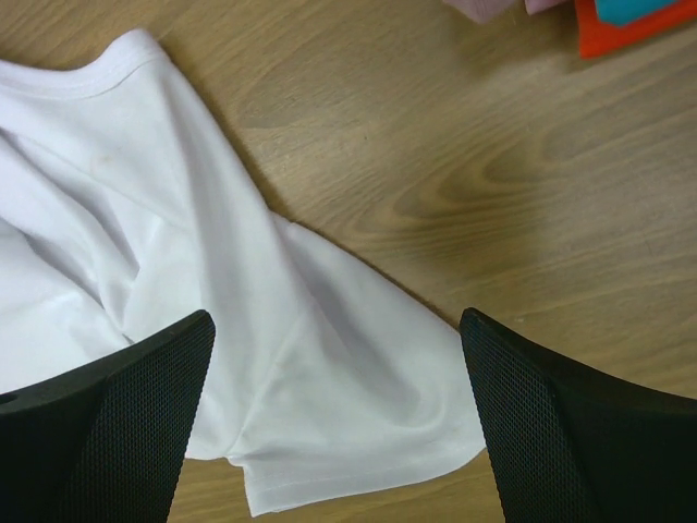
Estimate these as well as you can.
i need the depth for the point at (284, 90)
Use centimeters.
About 19.2 centimeters.
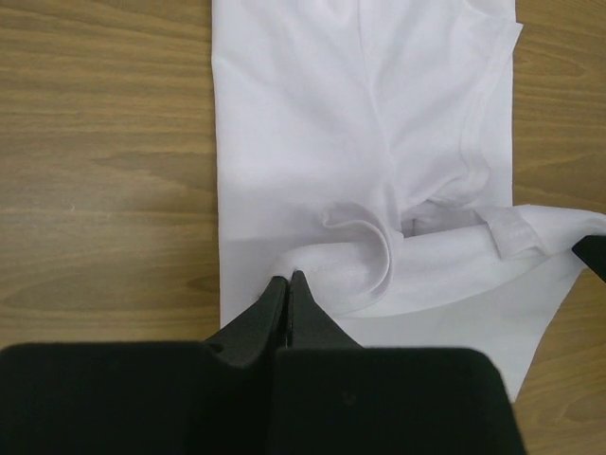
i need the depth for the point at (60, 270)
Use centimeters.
About 20.4 centimeters.
